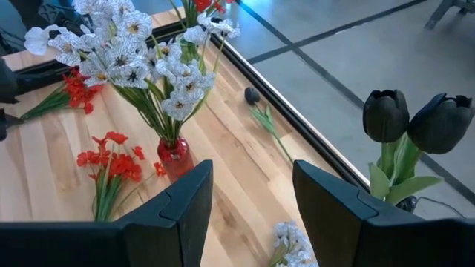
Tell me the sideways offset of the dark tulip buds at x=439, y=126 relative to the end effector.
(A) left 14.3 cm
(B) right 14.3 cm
(B) right 14.3 cm

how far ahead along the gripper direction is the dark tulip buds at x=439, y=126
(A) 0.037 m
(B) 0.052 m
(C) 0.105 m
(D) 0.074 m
(D) 0.074 m

